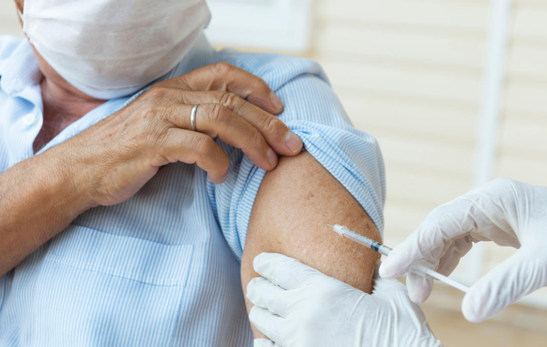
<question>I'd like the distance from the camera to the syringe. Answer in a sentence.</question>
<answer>Relative to the camera, the syringe sits at a depth of 55.3 centimeters.</answer>
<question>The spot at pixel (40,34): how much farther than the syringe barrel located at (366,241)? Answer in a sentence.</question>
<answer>The depth gap between the syringe barrel located at (366,241) and the farther spot at pixel (40,34) is 8.7 centimeters.</answer>
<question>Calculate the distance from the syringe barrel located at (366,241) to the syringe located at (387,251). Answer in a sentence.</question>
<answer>The actual distance between the syringe barrel located at (366,241) and the syringe located at (387,251) is close to 1.9 centimeters.</answer>
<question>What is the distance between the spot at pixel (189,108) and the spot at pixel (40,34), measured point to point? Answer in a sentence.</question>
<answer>The straight-line distance between the spot at pixel (189,108) and the spot at pixel (40,34) is 15.8 centimeters.</answer>
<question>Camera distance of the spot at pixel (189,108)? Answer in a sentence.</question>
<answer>As far as I can tell, the spot at pixel (189,108) is 61.0 centimeters from the camera.</answer>
